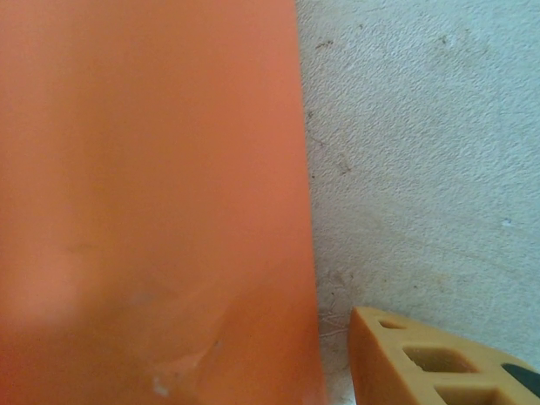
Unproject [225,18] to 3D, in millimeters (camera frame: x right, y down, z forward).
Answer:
(-11, -45, 83)

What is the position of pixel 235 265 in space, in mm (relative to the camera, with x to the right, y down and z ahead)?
(-9, 16, 87)

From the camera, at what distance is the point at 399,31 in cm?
7.9

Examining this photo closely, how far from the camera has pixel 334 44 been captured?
0.276 feet

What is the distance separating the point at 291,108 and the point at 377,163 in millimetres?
26

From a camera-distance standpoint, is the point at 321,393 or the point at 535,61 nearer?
the point at 535,61

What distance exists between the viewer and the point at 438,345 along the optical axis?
7.1 cm

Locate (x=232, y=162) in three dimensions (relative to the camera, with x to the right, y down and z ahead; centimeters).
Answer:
(-0.9, -1.0, 8.6)

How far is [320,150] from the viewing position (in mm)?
90

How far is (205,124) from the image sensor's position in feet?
0.281

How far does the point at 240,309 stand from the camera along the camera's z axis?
0.086 metres

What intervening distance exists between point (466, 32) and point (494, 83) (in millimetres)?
13

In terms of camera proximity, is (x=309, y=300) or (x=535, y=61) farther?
(x=309, y=300)

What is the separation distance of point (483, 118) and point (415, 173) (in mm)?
19

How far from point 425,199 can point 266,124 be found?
0.043 metres

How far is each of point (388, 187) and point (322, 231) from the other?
21 millimetres

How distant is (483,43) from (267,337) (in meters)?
0.085

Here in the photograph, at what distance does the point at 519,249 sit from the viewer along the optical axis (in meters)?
0.079

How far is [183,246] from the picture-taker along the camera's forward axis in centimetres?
8.5

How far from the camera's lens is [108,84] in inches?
3.36
